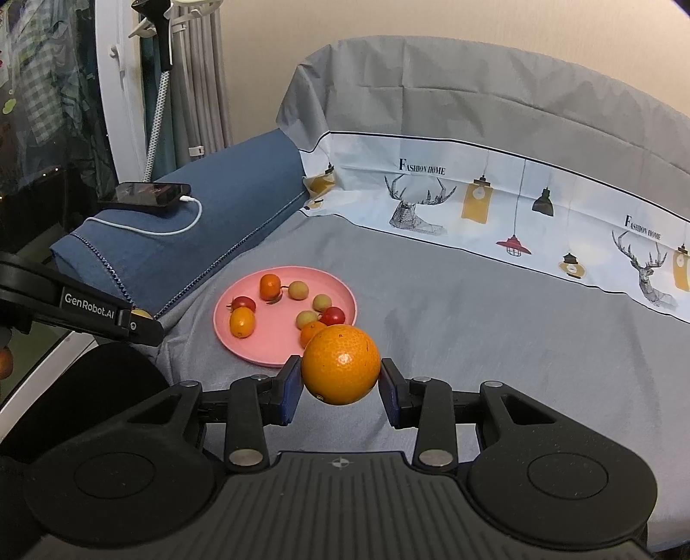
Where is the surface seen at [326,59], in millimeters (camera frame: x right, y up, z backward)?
(-40, 579, -664)

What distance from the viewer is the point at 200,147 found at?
835 mm

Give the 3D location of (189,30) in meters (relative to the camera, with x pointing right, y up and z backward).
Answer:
(-0.465, 0.786, -0.660)

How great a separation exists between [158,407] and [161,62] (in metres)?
0.94

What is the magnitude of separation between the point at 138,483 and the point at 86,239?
1.426 ft

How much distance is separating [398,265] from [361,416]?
303 mm

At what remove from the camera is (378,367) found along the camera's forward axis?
0.13m

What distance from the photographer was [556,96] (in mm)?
516

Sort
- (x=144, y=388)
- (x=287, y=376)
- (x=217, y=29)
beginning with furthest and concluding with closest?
(x=217, y=29) → (x=144, y=388) → (x=287, y=376)

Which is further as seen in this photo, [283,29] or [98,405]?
[283,29]

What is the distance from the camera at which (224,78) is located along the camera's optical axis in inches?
36.86

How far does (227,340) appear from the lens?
393mm

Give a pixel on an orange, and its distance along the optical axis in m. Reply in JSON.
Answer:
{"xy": [340, 364], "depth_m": 0.119}

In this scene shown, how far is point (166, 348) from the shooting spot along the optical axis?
37.7 cm

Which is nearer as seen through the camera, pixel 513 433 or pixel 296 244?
pixel 513 433

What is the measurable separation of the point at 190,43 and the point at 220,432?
108.5 cm

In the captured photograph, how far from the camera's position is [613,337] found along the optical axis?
0.39 m

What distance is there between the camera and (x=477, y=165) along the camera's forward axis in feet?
2.11
